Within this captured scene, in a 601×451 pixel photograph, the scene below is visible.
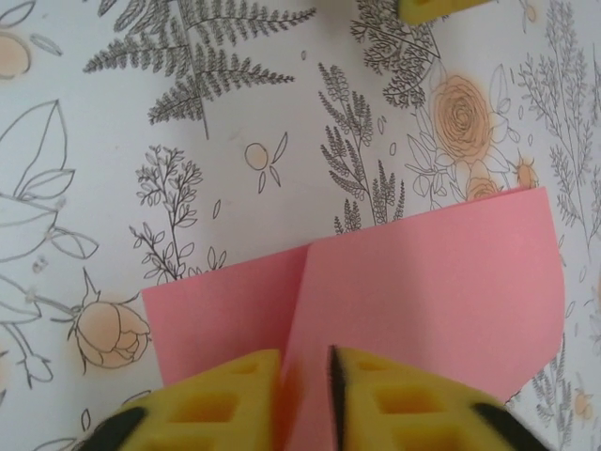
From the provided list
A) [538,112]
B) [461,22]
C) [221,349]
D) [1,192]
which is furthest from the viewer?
[538,112]

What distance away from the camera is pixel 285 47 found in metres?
0.12

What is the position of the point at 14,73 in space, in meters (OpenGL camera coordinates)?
(-0.070, 0.036, -0.087)

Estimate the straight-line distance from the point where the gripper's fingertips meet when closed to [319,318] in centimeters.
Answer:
3.3

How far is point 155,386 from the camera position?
0.329ft

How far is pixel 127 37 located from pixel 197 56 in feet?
0.06

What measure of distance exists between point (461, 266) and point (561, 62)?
147 mm

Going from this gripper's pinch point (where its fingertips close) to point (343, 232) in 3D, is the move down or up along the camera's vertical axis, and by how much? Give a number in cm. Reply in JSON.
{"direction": "up", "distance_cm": 3.3}

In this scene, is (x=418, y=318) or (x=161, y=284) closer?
(x=161, y=284)

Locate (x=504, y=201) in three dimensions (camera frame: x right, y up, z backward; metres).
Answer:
(0.100, 0.012, -0.180)

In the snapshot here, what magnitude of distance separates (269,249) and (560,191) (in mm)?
182

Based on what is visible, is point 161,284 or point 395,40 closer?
point 161,284

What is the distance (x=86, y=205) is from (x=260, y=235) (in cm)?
4.9

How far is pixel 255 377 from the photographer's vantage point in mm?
74

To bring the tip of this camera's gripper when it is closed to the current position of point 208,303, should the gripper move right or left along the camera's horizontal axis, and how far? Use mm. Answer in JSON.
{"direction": "left", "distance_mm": 29}

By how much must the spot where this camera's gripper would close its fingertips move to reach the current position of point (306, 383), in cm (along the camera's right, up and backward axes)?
(0.0, -1.7, -2.9)

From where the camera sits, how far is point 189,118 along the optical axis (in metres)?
0.11

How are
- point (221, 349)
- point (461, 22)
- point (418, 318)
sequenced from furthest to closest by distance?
point (461, 22) > point (418, 318) > point (221, 349)

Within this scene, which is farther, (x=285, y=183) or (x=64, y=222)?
(x=285, y=183)

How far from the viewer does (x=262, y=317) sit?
116mm

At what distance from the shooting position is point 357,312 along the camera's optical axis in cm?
13.3

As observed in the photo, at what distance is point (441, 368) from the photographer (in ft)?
0.51

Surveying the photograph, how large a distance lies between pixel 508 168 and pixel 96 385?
0.633 ft

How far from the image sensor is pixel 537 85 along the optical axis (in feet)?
0.65

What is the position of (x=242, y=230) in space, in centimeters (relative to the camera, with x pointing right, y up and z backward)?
(-1.9, -0.2, -11.4)

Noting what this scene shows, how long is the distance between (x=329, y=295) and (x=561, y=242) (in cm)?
15.8

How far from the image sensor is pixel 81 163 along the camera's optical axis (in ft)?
0.31
